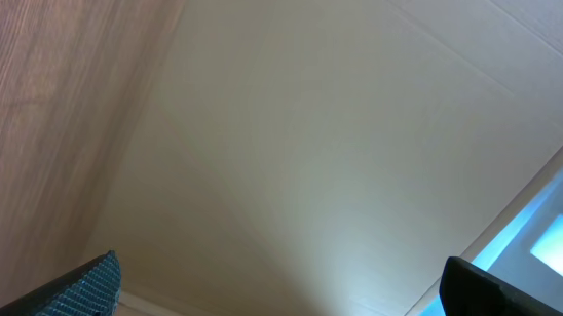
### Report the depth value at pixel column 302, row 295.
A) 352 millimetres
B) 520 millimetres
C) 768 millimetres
C) 768 millimetres

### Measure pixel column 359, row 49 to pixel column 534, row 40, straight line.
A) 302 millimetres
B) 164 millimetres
A) 302 millimetres

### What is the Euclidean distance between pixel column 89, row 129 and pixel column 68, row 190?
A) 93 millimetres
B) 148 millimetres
A) 93 millimetres

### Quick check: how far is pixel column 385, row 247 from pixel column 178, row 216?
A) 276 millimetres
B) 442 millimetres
B) 442 millimetres

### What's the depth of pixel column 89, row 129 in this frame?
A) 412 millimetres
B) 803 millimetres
A) 412 millimetres

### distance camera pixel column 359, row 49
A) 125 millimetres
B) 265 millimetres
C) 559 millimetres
C) 559 millimetres

